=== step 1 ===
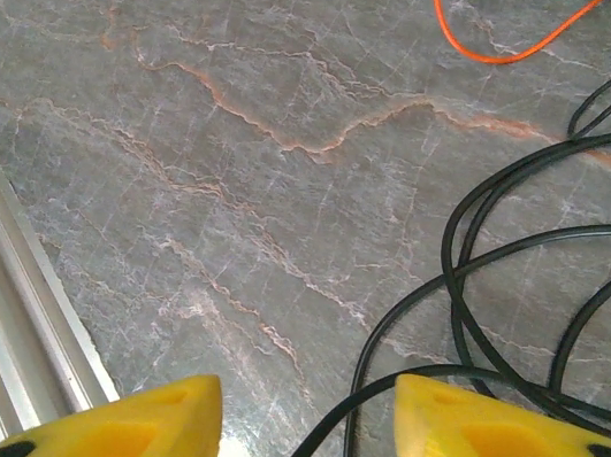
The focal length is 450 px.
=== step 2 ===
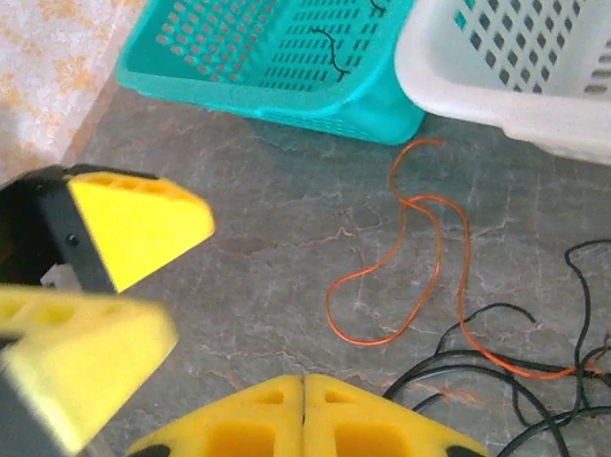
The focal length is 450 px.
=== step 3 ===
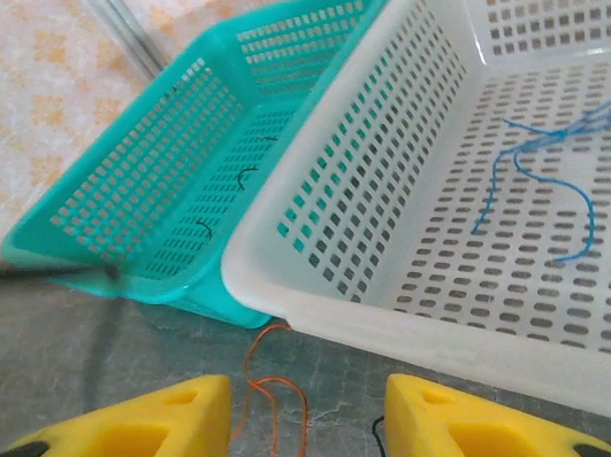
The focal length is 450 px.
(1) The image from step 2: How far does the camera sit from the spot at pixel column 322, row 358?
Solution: About 281mm.
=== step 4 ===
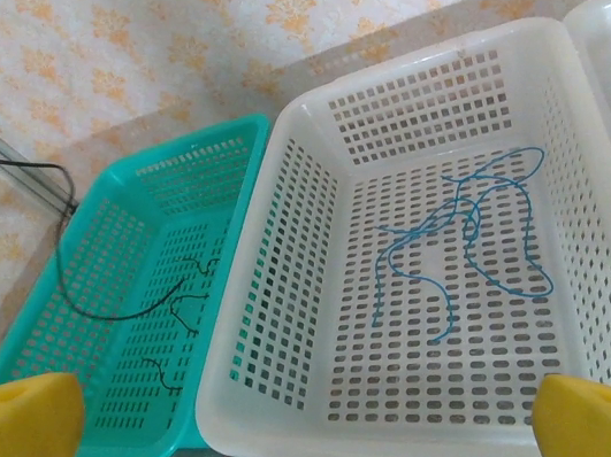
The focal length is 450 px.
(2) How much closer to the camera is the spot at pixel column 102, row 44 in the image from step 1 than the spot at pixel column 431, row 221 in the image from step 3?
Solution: 83mm.
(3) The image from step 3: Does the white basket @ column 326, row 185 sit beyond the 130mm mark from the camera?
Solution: Yes.
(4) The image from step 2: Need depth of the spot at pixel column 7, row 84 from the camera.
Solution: About 580mm.
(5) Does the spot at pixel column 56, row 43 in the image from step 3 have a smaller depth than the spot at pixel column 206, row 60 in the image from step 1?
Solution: No.
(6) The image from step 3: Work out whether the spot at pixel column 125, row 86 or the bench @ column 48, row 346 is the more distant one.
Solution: The spot at pixel column 125, row 86.
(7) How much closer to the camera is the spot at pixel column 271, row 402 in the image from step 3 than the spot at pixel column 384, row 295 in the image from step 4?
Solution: 110mm.
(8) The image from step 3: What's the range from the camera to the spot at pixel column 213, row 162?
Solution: About 517mm.
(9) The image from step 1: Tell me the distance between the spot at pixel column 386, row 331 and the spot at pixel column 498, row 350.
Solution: About 35mm.
